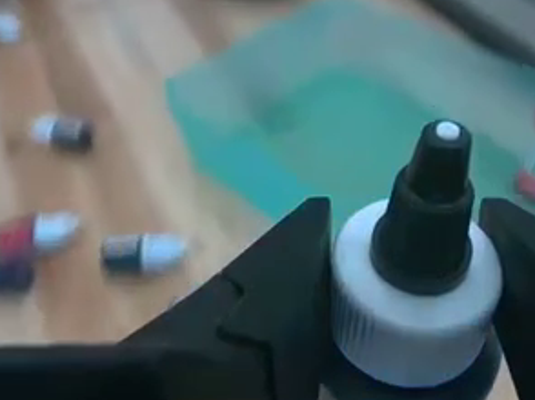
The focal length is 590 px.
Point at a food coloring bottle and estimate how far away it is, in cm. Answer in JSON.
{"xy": [424, 264], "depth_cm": 8.5}
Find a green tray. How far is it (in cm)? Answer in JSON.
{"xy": [348, 86], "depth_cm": 50.6}
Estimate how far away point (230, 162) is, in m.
0.382
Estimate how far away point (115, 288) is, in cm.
35.1
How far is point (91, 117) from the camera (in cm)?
46.8
